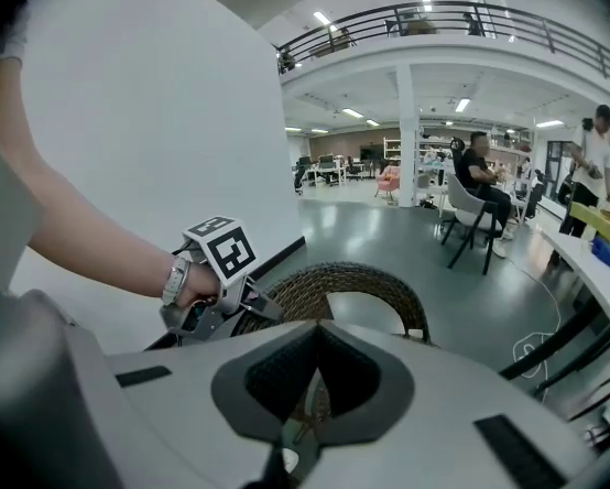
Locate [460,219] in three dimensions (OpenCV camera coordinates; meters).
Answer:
(1.300, -0.202, 1.048)

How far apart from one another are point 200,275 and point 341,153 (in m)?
6.92

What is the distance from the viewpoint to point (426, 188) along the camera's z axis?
2378mm

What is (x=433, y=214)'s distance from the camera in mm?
2215

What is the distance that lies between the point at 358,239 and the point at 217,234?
5.967ft

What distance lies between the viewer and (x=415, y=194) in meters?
2.49

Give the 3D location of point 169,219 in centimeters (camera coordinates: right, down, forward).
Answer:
(-75.6, -13.1, 78.1)

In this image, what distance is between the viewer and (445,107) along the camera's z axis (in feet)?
8.30

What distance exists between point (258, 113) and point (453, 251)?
2215 millimetres

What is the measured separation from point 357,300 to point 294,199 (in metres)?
1.14

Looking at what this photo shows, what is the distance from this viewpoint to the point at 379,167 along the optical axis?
18.766ft

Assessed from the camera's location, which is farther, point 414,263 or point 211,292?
point 414,263

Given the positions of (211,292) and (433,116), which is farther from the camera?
(433,116)

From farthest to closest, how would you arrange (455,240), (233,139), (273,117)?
(455,240) > (273,117) > (233,139)

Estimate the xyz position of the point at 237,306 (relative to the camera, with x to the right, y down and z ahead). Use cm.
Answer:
(-9.1, 8.3, 20.8)

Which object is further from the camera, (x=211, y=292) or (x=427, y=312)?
(x=427, y=312)

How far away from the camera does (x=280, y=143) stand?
4.474ft

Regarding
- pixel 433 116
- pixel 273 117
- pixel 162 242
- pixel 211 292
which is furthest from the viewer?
pixel 433 116

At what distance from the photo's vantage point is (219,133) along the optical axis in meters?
0.89

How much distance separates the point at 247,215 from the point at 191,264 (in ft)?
3.62

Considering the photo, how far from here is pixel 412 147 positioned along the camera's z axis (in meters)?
2.08

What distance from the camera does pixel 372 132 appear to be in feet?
16.84

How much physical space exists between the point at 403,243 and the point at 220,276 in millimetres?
1847
